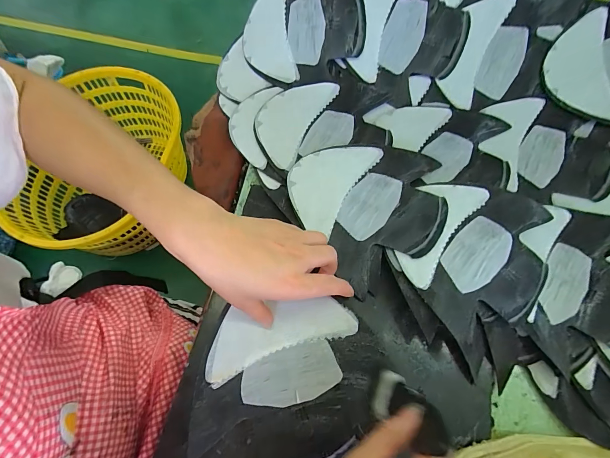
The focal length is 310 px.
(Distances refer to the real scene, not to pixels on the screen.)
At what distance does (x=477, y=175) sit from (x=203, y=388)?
39.0 centimetres

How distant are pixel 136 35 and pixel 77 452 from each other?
91.41 inches

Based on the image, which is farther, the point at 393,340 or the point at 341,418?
the point at 393,340

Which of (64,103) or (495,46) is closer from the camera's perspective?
(64,103)

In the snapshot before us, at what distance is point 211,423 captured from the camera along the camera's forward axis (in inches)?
11.20

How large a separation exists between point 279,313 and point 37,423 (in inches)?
7.58

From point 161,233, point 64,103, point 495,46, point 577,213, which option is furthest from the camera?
point 495,46

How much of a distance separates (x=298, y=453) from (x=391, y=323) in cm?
14.7

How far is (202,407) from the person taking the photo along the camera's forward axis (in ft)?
0.947

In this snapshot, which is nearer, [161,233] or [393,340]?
[161,233]

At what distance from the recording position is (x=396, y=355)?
0.314m

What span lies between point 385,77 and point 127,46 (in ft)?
5.378

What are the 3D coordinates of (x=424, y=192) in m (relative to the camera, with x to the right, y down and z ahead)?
(0.139, -0.042, 0.366)

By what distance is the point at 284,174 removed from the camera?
384 mm

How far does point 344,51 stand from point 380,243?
0.282m

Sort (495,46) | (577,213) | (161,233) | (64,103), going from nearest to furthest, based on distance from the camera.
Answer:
(161,233)
(64,103)
(577,213)
(495,46)

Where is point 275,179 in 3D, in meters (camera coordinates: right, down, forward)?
(-0.036, -0.060, 0.384)

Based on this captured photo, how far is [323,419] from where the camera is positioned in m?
0.289

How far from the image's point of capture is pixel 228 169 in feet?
1.402

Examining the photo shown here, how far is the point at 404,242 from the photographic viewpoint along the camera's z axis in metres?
0.332

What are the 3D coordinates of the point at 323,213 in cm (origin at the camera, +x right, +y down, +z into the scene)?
(2.0, -1.7, 34.9)

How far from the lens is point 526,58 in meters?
0.431

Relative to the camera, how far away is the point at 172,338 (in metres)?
0.381
